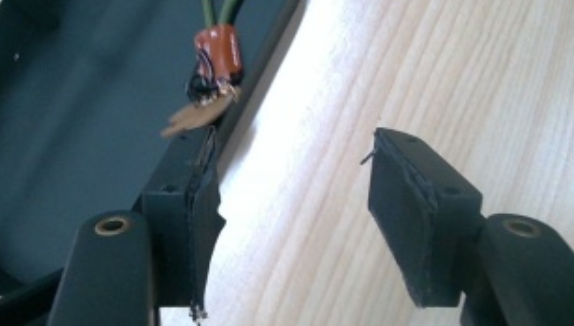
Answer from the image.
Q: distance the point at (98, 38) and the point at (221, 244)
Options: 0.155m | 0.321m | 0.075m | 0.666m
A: 0.155m
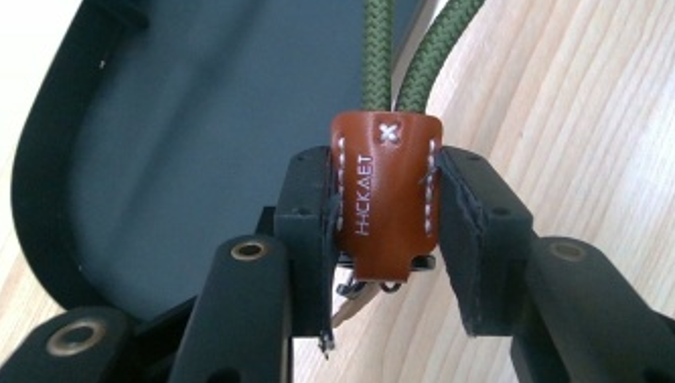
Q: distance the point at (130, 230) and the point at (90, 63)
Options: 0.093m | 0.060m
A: 0.093m
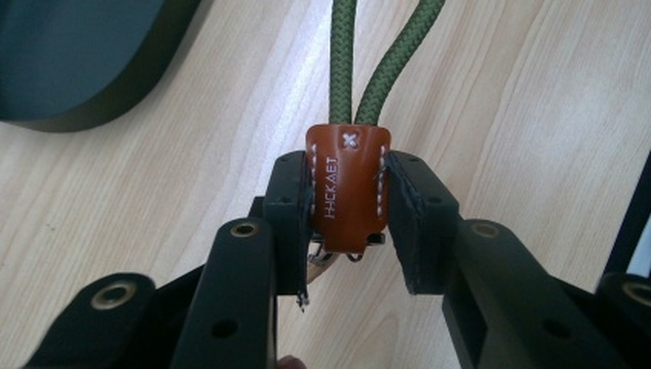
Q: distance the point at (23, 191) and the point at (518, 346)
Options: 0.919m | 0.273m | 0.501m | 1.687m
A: 0.273m
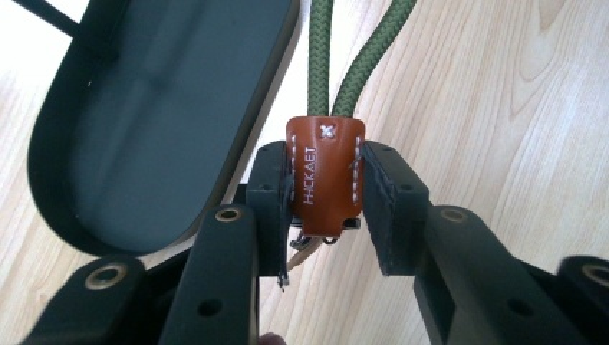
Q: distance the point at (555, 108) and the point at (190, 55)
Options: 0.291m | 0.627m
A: 0.291m
